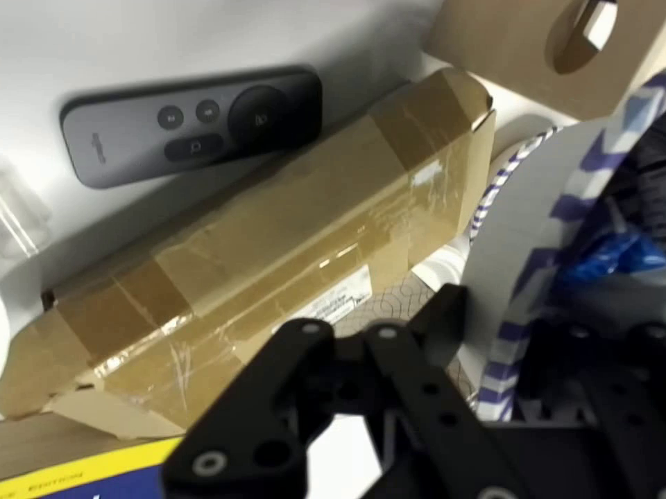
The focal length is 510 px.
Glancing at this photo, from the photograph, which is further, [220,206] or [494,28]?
[494,28]

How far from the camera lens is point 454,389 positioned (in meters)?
0.10

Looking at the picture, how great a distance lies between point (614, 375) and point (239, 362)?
25.2cm

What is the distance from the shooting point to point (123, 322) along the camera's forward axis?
0.829 feet

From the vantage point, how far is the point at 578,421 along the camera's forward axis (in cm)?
10.6

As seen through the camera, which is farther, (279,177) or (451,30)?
(451,30)

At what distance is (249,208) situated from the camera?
0.895ft

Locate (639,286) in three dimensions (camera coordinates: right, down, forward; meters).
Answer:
(0.080, 0.010, 0.128)

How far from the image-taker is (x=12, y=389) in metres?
0.25

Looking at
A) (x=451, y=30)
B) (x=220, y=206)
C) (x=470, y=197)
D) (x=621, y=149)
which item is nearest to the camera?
(x=621, y=149)

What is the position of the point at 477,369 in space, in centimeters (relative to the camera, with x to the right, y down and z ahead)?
(4.2, 3.4, 14.3)

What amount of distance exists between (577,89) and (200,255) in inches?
8.40

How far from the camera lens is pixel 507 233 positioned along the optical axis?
0.451 ft

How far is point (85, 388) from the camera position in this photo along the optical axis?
0.25 metres

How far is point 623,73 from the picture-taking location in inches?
9.35

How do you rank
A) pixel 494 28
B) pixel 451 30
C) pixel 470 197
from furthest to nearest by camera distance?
pixel 470 197 → pixel 451 30 → pixel 494 28

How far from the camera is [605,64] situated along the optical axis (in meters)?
0.24

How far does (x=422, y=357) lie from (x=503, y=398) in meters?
0.04

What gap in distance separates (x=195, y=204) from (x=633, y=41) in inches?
9.73

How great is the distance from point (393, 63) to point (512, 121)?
0.15m

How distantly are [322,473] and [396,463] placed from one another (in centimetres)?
54.2

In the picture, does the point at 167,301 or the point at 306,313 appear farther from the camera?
the point at 306,313

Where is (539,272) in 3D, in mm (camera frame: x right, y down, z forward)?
(50, 6, 120)
